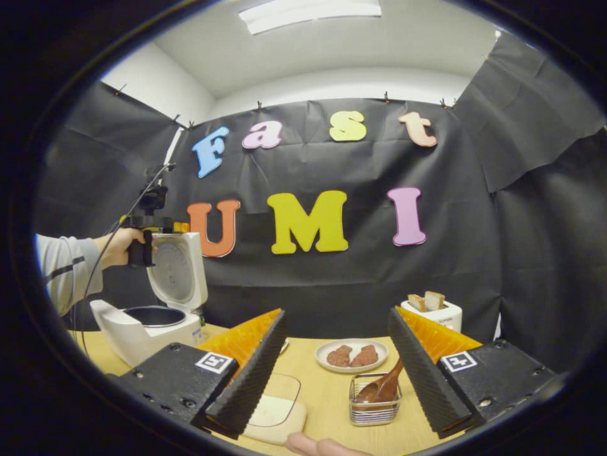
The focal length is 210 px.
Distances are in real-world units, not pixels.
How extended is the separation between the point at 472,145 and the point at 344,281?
3.792 ft

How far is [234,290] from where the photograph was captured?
92.4cm

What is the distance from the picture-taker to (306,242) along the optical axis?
3.021ft

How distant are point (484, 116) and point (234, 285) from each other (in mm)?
1688

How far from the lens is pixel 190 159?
1.129 meters

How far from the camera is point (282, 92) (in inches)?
61.50

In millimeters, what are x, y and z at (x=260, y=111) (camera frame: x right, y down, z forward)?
(-318, -859, 1112)

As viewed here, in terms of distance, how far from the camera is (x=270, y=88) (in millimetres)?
1646

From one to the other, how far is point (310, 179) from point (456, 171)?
0.775 metres

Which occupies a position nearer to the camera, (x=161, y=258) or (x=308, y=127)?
(x=161, y=258)

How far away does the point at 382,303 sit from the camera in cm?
79.8

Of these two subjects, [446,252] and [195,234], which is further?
[446,252]

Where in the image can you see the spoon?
[384, 385]

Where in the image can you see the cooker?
[145,320]

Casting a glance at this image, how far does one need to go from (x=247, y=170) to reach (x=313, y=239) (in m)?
0.545

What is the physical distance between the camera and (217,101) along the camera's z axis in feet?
6.052

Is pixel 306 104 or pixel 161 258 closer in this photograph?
pixel 161 258

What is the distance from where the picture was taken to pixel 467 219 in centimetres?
73.3

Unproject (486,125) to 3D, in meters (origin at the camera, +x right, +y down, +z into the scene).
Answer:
(0.939, -0.653, 0.598)
